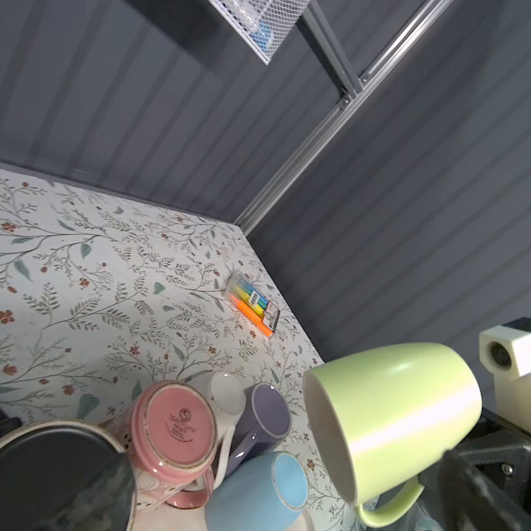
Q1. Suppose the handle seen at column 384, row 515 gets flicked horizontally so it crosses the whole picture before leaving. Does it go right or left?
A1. left

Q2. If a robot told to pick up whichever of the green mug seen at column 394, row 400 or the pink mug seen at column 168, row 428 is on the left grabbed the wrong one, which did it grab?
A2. the green mug

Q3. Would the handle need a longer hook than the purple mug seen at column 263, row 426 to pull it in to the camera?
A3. no

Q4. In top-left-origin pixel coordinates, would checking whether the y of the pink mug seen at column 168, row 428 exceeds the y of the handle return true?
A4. no

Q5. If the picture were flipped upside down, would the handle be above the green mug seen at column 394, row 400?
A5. yes

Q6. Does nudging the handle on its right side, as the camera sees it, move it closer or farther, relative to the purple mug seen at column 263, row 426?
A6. closer

